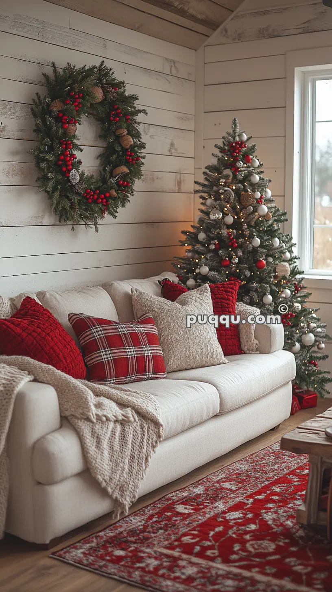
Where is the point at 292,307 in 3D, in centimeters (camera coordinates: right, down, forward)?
(83, 7, 420)

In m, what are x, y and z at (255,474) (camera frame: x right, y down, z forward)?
(0.43, 0.87, 3.10)

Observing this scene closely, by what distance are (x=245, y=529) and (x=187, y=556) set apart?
31 centimetres

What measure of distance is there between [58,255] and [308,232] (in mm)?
1975

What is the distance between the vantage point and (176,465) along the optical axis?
2.88 meters

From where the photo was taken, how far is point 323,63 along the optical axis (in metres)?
4.41

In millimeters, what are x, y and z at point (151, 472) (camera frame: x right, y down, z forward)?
(-63, 748, 2701)

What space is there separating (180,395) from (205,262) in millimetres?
1451

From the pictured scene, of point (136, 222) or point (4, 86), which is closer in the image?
point (4, 86)

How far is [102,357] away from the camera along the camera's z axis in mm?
2996

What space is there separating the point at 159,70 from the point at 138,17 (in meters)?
0.46

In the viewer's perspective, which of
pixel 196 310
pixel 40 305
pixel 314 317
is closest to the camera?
pixel 40 305

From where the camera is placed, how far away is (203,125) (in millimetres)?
4965

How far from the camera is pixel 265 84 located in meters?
4.67

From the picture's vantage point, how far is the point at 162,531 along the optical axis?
2.47 metres

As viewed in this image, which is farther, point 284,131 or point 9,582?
point 284,131

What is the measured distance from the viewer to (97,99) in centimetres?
375

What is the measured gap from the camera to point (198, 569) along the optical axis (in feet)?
7.16

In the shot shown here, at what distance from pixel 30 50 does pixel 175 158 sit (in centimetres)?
158

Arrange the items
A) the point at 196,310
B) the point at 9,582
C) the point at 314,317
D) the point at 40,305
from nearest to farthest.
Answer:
the point at 9,582
the point at 40,305
the point at 196,310
the point at 314,317

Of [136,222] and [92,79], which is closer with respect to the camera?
[92,79]

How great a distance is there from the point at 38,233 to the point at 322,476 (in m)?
2.03

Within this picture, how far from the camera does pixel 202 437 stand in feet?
9.98
